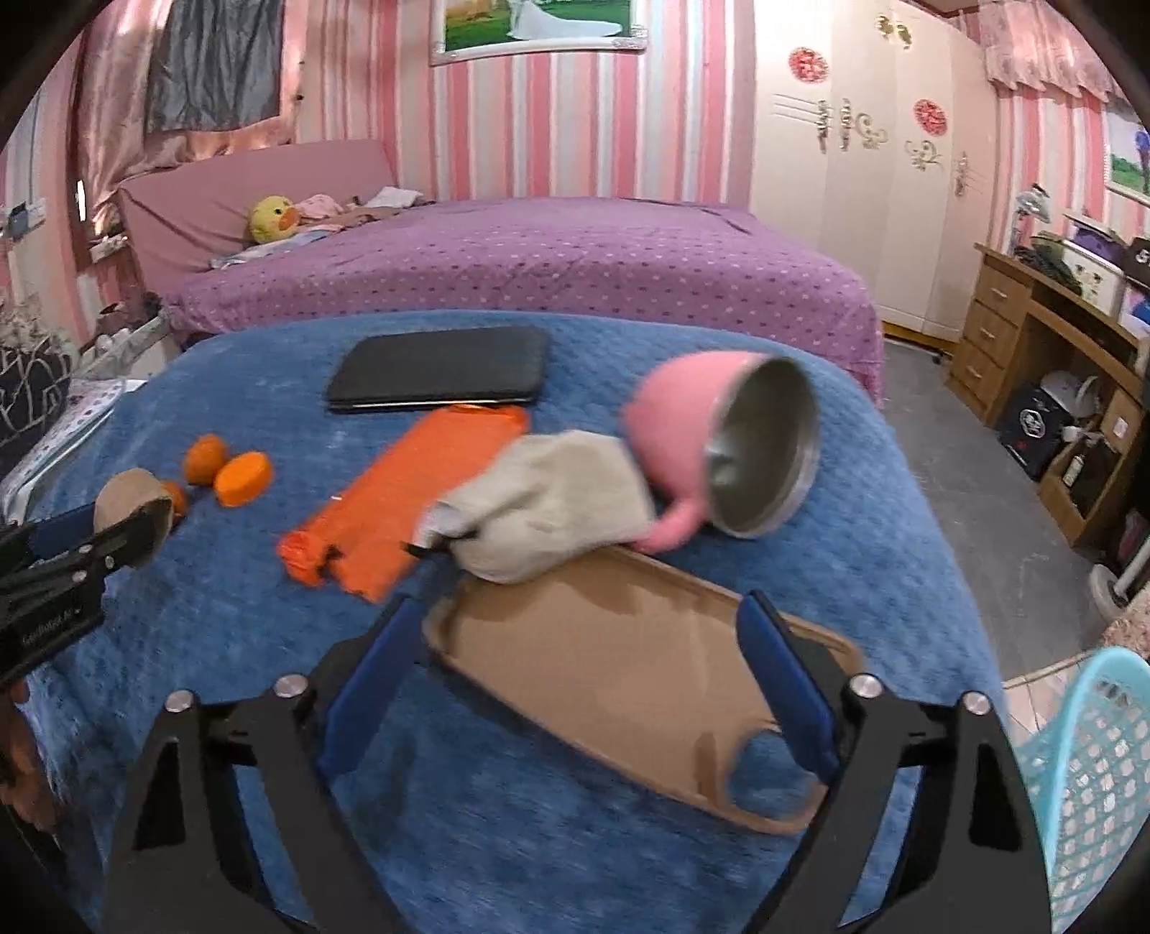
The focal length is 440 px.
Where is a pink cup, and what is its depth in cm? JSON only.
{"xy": [724, 465], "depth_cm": 22.0}
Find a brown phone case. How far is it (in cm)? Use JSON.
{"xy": [617, 650], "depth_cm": 14.5}
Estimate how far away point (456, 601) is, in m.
0.159
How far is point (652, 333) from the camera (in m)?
0.332
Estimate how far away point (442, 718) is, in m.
0.126
